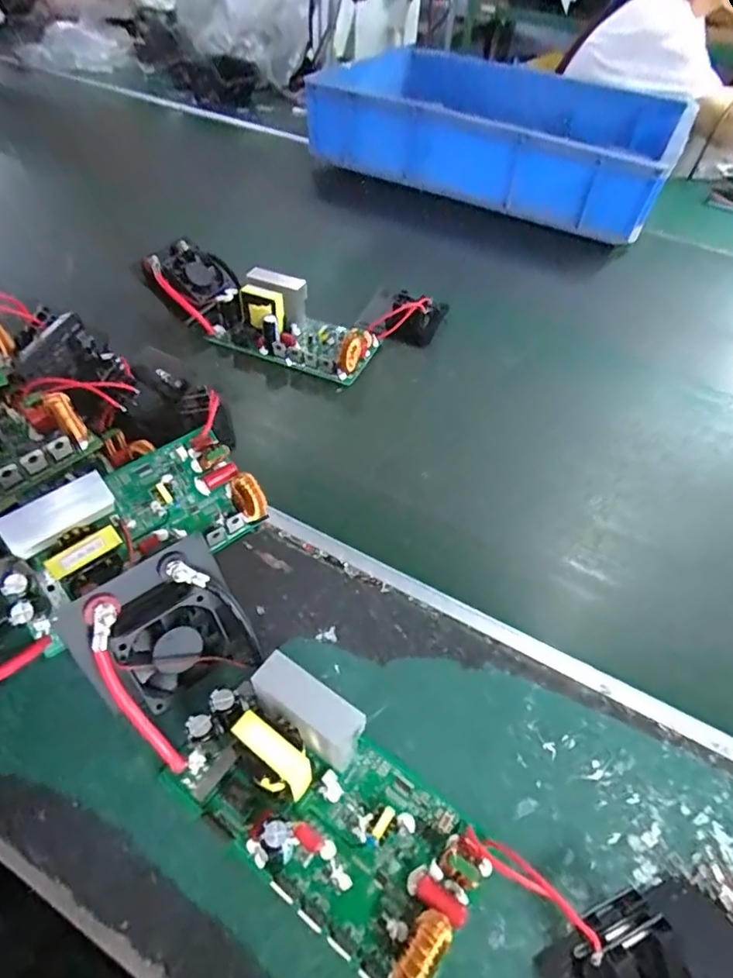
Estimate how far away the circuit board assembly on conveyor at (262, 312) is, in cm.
64.2
